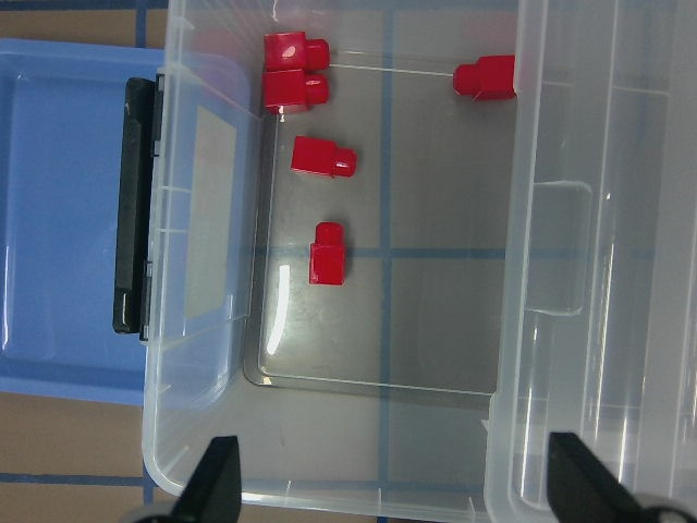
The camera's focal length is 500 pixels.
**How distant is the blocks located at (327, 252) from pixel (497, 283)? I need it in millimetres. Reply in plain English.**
The actual distance between pixel (497, 283) and the blocks located at (327, 252) is close to 167 mm.

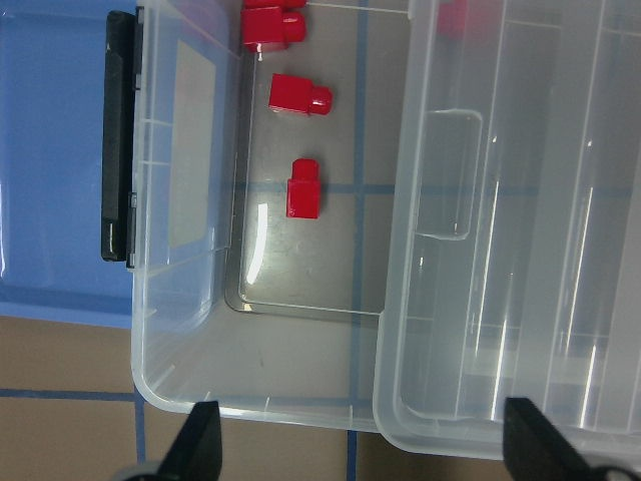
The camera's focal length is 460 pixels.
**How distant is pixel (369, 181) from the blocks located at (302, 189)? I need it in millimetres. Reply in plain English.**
The actual distance between the blocks located at (302, 189) and pixel (369, 181) is close to 72 mm.

